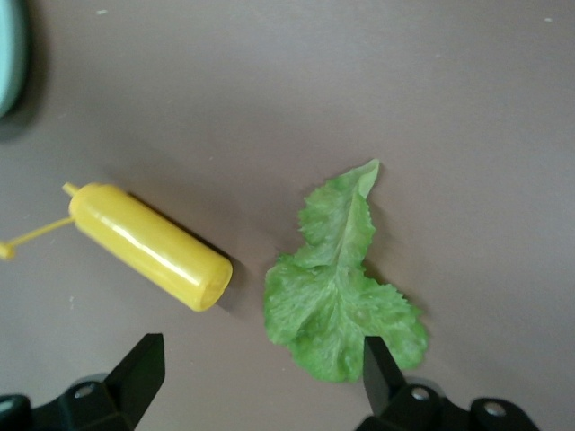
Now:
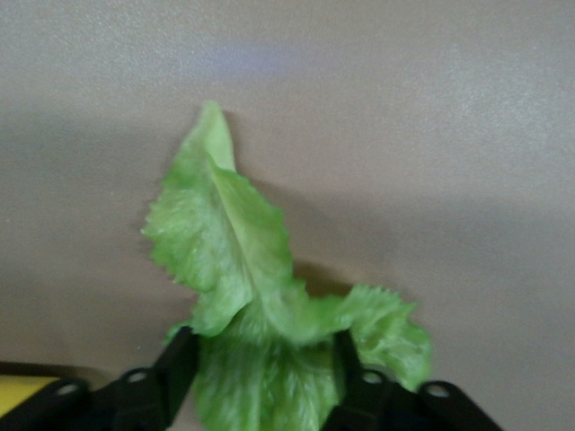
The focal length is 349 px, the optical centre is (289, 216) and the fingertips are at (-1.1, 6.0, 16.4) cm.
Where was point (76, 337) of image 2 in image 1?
[243, 242]
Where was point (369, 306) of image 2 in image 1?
[391, 301]
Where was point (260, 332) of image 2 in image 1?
[327, 283]
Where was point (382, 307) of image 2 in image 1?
[397, 306]
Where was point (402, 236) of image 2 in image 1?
[437, 271]
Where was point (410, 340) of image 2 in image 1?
[413, 332]
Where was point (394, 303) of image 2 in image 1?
[406, 308]
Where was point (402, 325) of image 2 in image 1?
[410, 321]
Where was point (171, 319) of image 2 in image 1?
[280, 248]
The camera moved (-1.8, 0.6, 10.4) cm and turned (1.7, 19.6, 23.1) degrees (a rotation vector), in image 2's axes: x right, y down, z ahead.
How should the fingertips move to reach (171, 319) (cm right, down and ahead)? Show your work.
In image 1: (280, 248)
Lens distortion: small
Without the rotation = (280, 248) rotated by (-1.7, -19.6, -23.1) degrees = (175, 287)
Parallax in y = 287 − 319 = -32 px
Pixels from centre = 287 − 216 = 71 px
Depth = (focal length × move down − pixels from centre × move ahead) ÷ parallax = (349 × 0.6 − 71 × 10.4) ÷ (-32) = (209.4 − 738.4) ÷ (-32) = -529 ÷ (-32) = 16.5 cm
Right of the camera = (x − centre x) × depth ÷ focal length = (171 − 289) × 16.5 ÷ 349 = -5.6 cm
Down from the camera = (y − centre y) × depth ÷ focal length = (319 − 216) × 16.5 ÷ 349 = 4.9 cm
From the fingertips = (right, down, depth) − fingertips = (-5.6, 4.9, 16.5) − (-1.1, 6.0, 16.4) = (-4.5, -1.1, 0.1) cm
Would closing now pinch that exact spot? maybe
